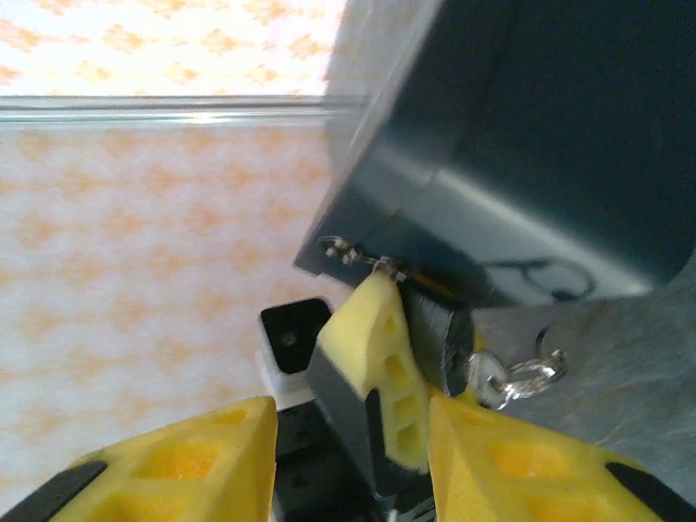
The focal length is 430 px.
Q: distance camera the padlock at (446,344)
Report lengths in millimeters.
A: 125 millimeters
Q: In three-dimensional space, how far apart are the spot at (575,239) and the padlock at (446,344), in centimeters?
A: 4.8 centimeters
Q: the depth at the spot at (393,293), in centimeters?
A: 13.9 centimeters
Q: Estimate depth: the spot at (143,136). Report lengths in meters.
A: 0.712 meters
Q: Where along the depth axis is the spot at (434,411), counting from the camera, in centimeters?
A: 8.9 centimeters
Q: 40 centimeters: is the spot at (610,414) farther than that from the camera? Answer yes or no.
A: no
